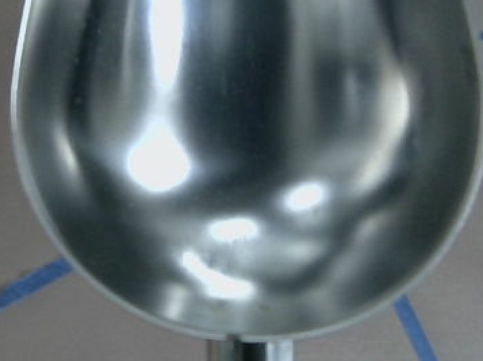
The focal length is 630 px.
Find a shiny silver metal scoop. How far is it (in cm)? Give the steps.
Location: (249, 115)
Edges: (12, 102), (482, 102)
Apparent span = 482 - 12 = 470 px
Actual span ≈ 10.8 cm
Depth = focal length · actual span / apparent span = 630 · 10.8 / 470 = 14.5 cm
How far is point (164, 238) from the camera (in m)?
0.138
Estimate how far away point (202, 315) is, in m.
0.124
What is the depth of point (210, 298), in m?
0.128
